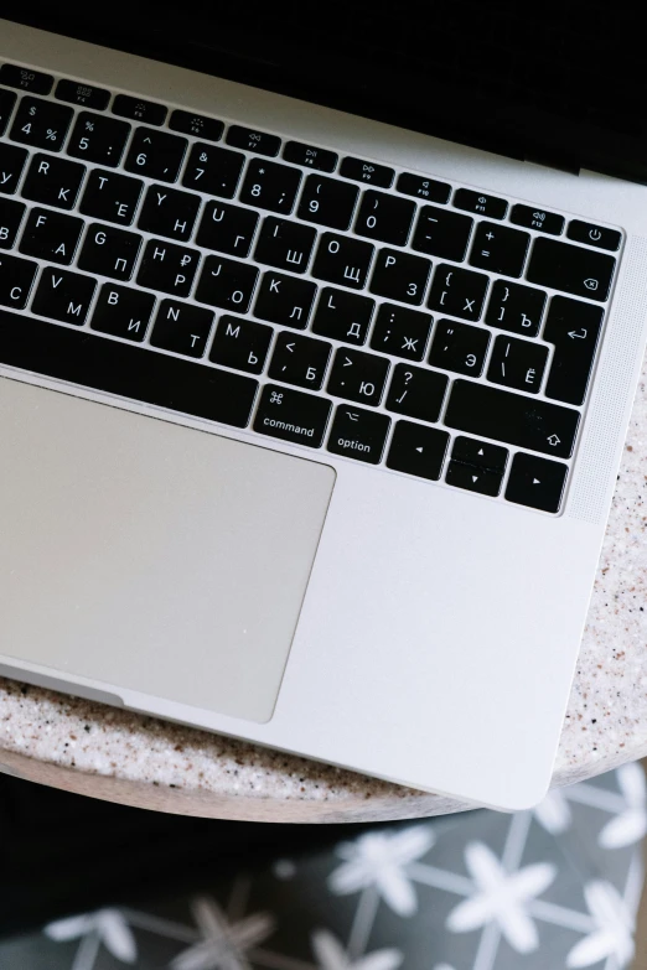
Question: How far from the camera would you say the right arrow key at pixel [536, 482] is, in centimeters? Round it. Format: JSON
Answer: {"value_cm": 41}

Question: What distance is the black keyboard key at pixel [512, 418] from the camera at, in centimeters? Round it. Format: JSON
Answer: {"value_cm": 41}

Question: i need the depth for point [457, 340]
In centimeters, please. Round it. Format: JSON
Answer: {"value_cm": 41}

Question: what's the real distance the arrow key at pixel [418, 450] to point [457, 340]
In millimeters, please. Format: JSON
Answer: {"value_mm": 35}

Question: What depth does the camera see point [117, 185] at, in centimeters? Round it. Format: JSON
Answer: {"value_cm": 41}

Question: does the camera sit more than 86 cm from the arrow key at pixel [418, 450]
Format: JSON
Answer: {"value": false}

